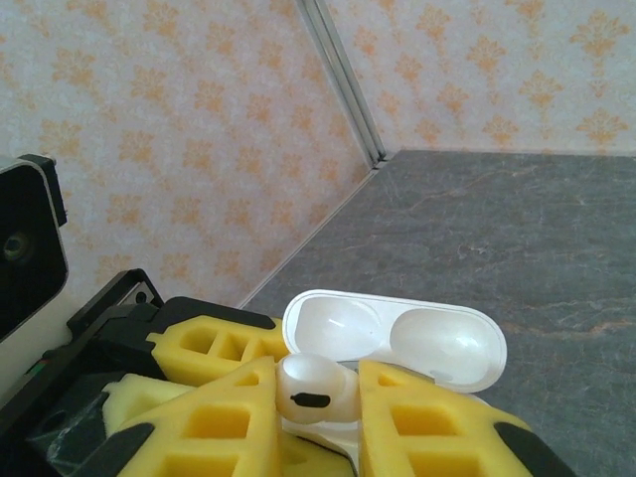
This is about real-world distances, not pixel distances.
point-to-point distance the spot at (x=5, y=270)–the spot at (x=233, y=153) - 61.0 centimeters
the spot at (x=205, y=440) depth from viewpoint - 5.9 centimeters
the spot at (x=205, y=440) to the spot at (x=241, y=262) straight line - 68.4 centimeters
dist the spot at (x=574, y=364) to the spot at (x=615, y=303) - 7.9 centimeters
